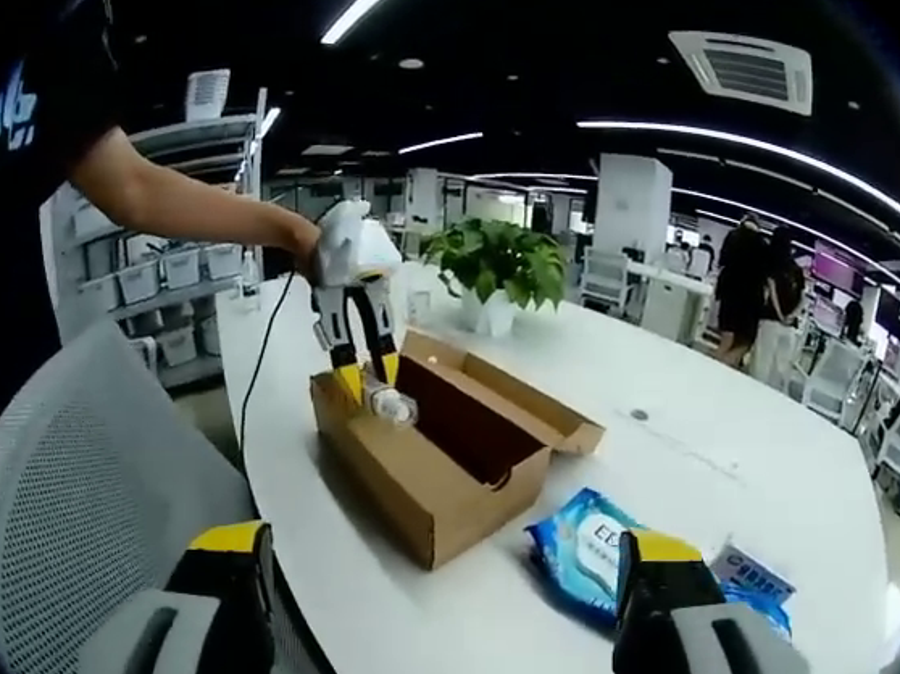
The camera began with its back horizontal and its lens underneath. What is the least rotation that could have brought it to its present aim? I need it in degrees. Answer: 69
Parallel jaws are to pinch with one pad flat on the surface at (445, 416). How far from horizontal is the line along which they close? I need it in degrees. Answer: 8
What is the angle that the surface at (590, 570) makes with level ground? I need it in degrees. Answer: 11
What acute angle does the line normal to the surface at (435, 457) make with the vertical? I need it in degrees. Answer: 2
